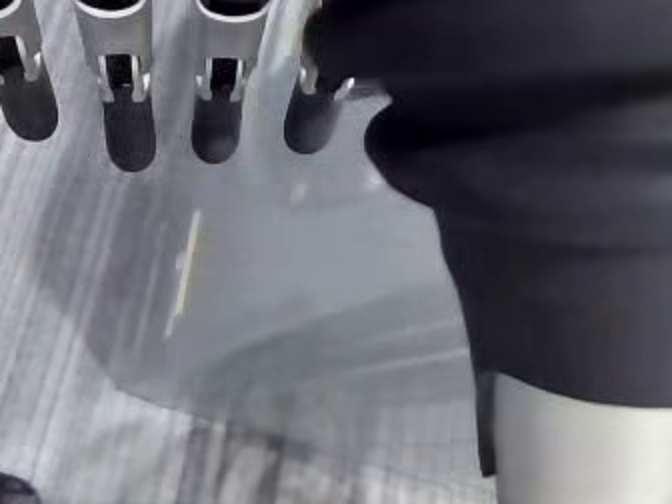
Tell me: point (165, 431) or point (245, 71), which is nearer the camera?
=> point (245, 71)
Identify whichever of point (113, 35) and point (47, 401) lies farther from the camera.
=> point (47, 401)
point (141, 109) or point (171, 221) nearer to camera
=> point (141, 109)
